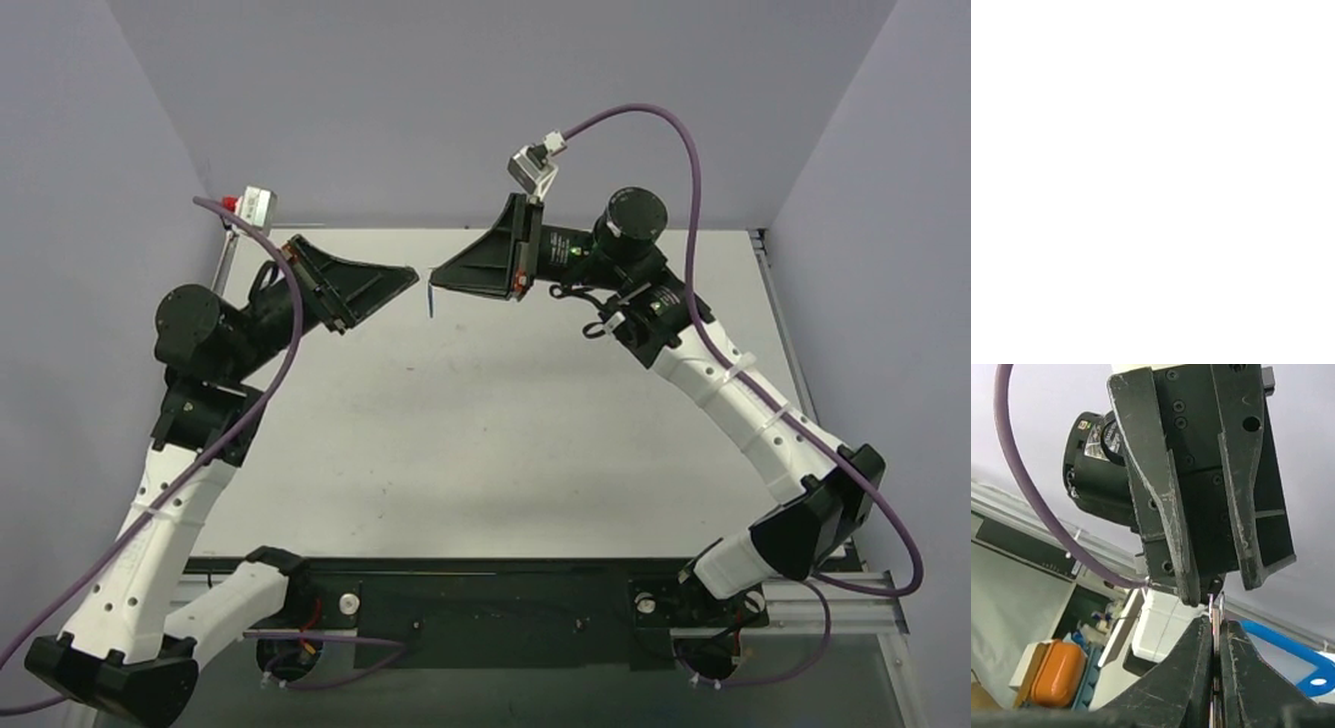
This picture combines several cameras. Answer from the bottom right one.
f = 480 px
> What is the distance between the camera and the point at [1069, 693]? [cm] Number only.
249.4
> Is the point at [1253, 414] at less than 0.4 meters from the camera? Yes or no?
Yes
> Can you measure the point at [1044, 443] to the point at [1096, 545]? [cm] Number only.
18.1
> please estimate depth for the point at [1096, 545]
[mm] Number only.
818
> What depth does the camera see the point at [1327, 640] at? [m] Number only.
0.893
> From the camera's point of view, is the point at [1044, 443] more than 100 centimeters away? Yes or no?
No
